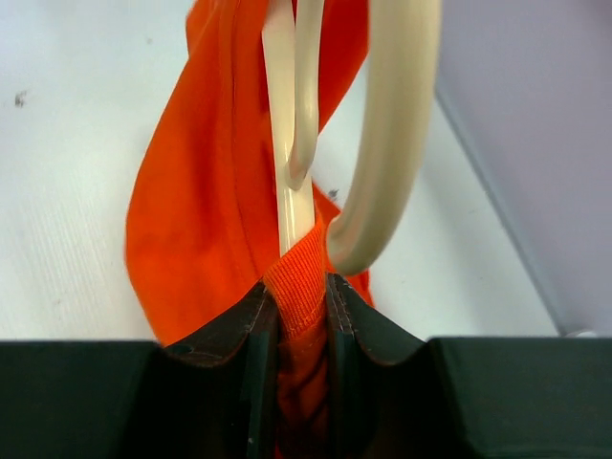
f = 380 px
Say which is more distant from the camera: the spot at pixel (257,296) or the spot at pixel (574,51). the spot at pixel (574,51)
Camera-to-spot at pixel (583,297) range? 53.5 cm
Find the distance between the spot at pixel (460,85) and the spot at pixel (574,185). 23.1 cm
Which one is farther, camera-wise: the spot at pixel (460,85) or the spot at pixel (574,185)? the spot at pixel (460,85)
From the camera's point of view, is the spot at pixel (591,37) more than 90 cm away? no
